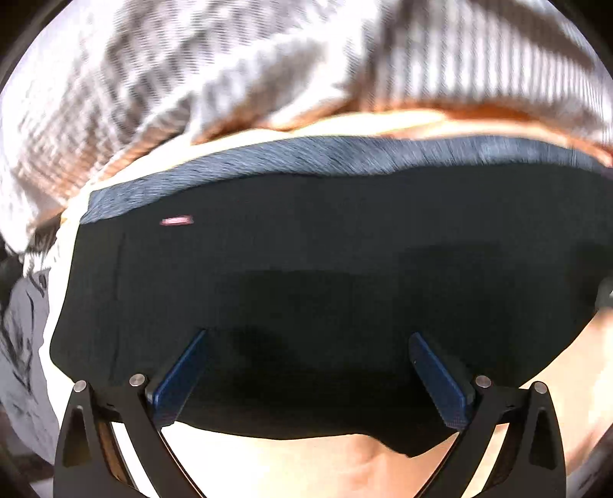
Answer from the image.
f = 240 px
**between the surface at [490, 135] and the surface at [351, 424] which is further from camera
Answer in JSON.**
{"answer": "surface at [490, 135]"}

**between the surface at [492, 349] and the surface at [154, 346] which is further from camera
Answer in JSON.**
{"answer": "surface at [154, 346]"}

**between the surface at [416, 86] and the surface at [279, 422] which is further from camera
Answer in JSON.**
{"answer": "surface at [416, 86]"}

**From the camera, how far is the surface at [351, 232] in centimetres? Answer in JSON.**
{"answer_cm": 11.9}

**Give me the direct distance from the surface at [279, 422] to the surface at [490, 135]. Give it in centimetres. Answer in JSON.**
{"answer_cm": 24.9}

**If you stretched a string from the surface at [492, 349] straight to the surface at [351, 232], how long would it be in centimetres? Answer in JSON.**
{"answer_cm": 10.2}

